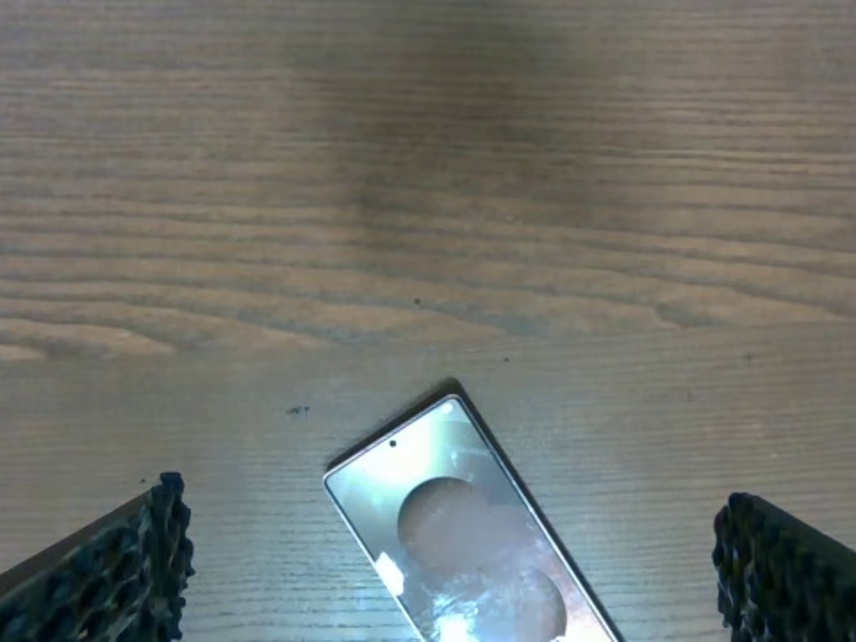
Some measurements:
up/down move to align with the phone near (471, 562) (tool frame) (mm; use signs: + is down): 152
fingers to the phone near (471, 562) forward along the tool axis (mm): 126
